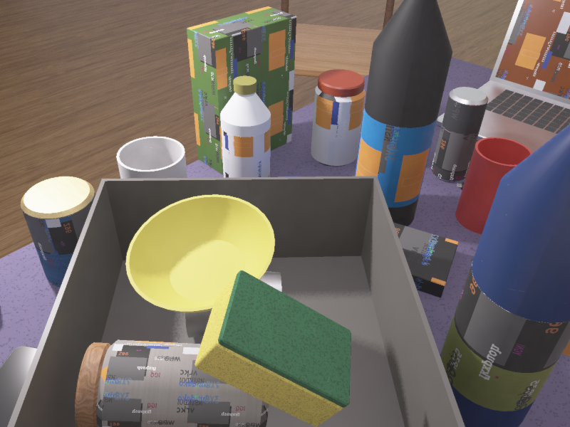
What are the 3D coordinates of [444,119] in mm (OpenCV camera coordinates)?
(228, -134, 745)

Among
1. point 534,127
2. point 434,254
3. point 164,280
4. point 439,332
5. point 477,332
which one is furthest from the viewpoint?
point 534,127

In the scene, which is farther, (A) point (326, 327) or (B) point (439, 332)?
(B) point (439, 332)

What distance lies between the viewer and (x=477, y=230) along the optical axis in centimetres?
69.3

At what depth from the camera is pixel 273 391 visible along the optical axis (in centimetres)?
36.8

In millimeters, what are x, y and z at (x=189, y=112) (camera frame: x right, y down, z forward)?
(-434, -460, 2365)

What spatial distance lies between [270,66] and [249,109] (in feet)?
0.359

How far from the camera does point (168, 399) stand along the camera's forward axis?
0.378m

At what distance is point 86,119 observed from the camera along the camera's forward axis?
228.5 cm

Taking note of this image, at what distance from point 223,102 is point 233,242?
0.879 feet

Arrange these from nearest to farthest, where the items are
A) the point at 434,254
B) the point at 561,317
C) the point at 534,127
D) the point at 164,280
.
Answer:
the point at 561,317, the point at 164,280, the point at 434,254, the point at 534,127

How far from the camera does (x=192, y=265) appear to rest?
51.2 cm

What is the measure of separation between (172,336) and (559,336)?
1.180 feet

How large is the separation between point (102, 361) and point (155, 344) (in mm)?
40

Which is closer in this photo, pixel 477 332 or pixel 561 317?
pixel 561 317

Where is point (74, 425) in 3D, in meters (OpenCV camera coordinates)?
(-0.183, 0.184, 0.452)

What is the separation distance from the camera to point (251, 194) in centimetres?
58.1

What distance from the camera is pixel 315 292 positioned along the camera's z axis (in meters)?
0.598

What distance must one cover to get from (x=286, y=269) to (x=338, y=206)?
101 millimetres

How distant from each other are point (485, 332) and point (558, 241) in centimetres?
10.7

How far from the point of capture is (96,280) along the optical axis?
523mm

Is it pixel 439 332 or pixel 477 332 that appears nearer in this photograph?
pixel 477 332

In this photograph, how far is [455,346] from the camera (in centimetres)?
44.8
